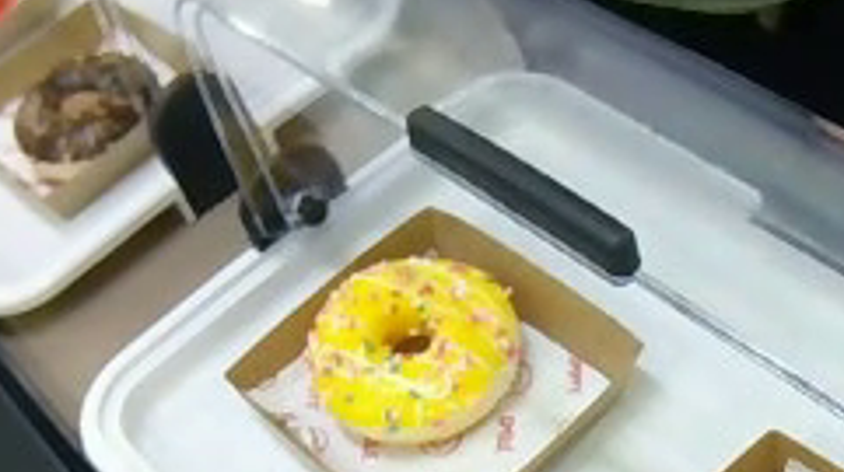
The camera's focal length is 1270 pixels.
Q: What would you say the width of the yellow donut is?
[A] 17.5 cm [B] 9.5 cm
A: B
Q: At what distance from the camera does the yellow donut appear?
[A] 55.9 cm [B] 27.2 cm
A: A
